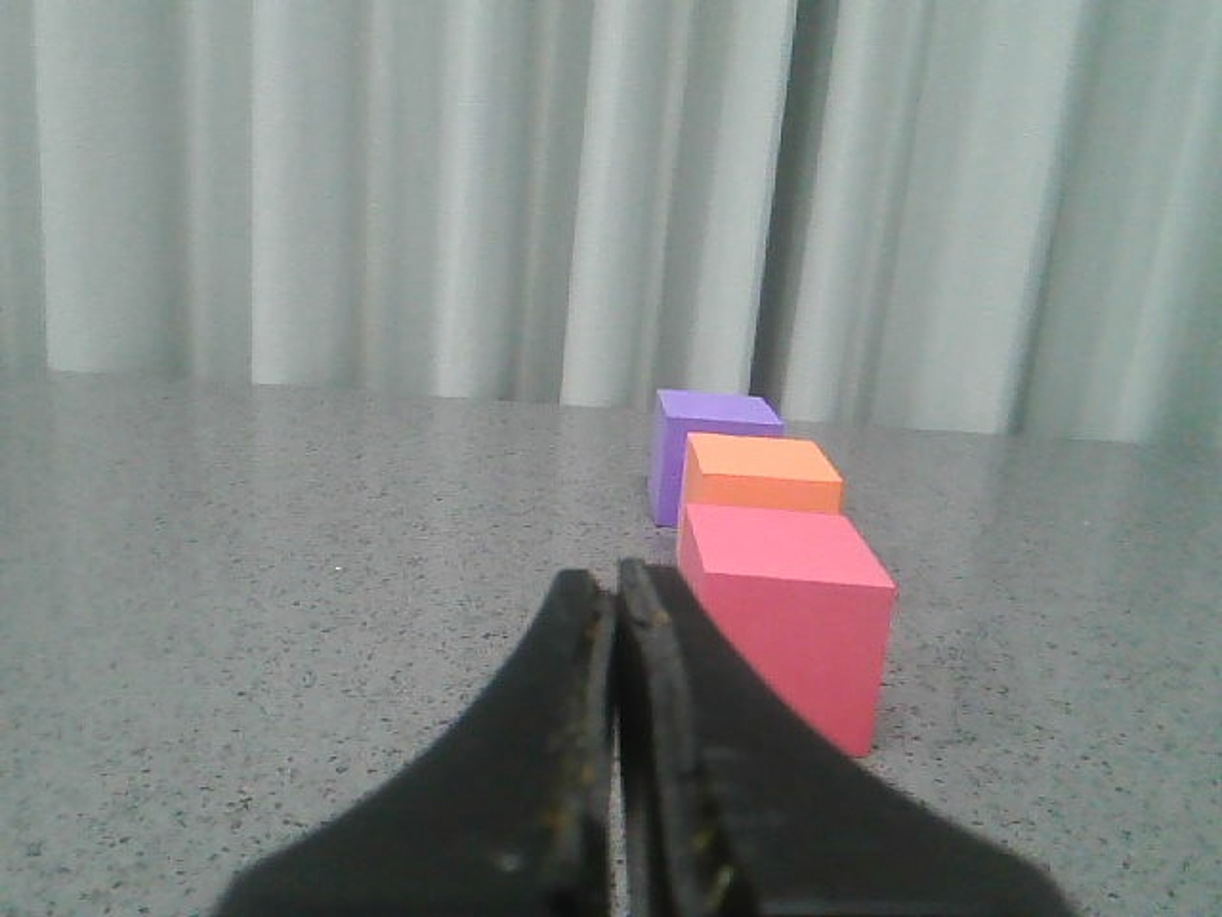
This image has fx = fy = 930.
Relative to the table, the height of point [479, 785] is 133mm.
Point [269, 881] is 136mm above the table.
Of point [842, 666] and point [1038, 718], point [842, 666] is higher.
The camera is 177mm above the table.
